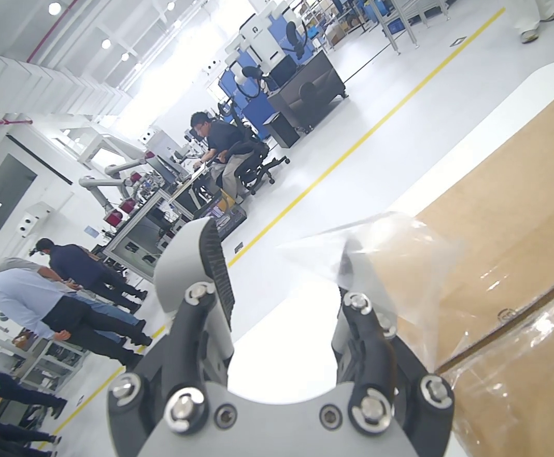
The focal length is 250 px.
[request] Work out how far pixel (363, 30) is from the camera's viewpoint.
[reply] approx. 17.4 feet
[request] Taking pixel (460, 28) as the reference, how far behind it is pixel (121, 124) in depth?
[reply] approx. 11.4 feet
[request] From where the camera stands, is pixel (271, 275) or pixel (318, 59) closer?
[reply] pixel (271, 275)
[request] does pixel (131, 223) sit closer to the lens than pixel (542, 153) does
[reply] no
